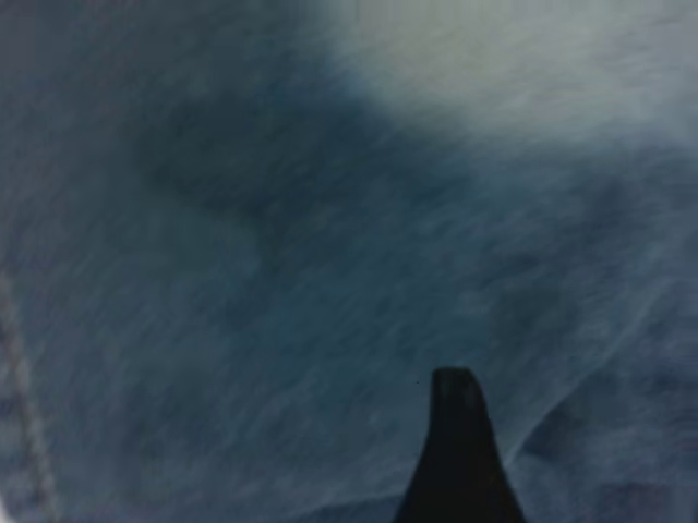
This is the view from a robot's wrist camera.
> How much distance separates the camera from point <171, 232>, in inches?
about 8.3in
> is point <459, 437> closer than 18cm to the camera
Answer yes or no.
yes
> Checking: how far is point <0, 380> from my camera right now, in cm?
about 20.8cm
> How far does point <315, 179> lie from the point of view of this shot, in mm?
about 215mm
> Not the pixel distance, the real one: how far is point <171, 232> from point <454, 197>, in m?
about 0.092m
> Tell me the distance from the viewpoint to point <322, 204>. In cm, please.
about 21.5cm
